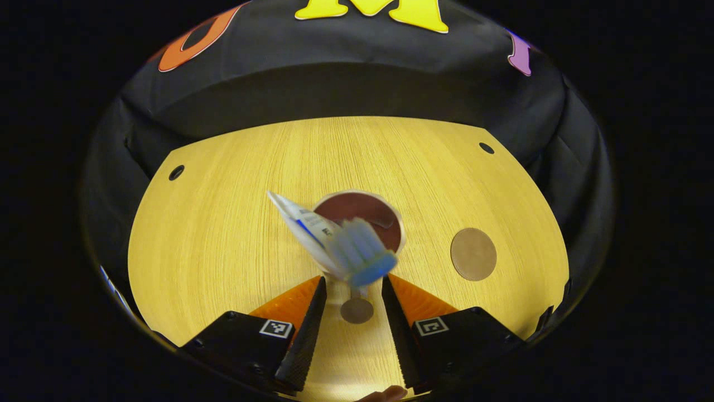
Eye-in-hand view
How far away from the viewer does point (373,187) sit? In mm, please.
264 mm or so.
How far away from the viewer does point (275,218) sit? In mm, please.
226 mm or so.
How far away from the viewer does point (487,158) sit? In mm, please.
345 mm or so.
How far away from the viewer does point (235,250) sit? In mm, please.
192 mm or so.
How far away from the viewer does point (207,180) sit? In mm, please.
265 mm or so.
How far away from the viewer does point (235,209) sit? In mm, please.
230 mm or so.
